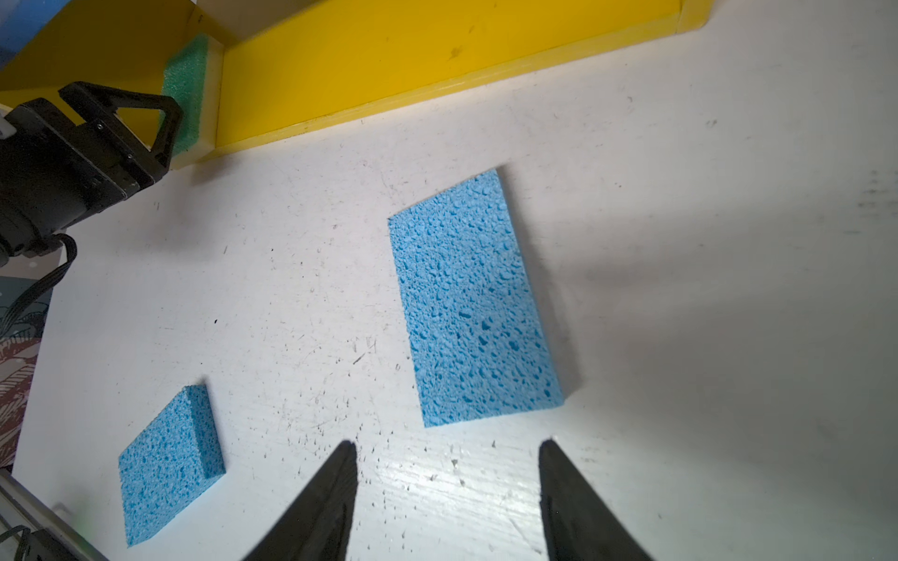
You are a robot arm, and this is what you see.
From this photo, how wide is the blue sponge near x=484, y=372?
About 7.3 centimetres.
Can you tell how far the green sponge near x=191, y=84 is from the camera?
About 30.7 centimetres.
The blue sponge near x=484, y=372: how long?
About 11.8 centimetres.
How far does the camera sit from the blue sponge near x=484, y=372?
About 16.1 centimetres.
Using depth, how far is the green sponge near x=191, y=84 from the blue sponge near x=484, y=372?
About 37.7 centimetres.
